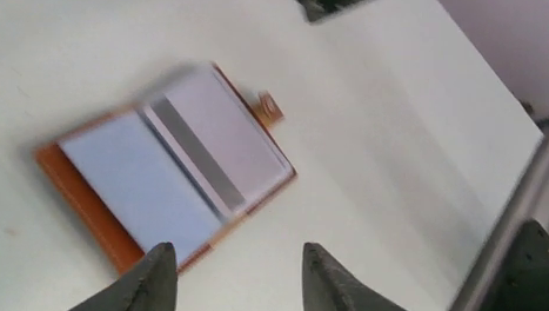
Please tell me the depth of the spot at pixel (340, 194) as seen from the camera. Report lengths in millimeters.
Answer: That's 397 mm.
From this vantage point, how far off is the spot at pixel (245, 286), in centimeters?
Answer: Roughly 31.9 cm from the viewpoint.
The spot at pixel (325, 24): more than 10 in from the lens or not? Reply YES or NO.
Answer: YES
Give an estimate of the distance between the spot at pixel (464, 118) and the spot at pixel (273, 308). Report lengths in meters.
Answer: Somewhere around 0.318 m.
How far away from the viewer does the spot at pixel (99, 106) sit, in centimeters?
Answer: Approximately 31.7 cm.
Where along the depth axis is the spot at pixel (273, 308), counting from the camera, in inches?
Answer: Close to 12.8 in.
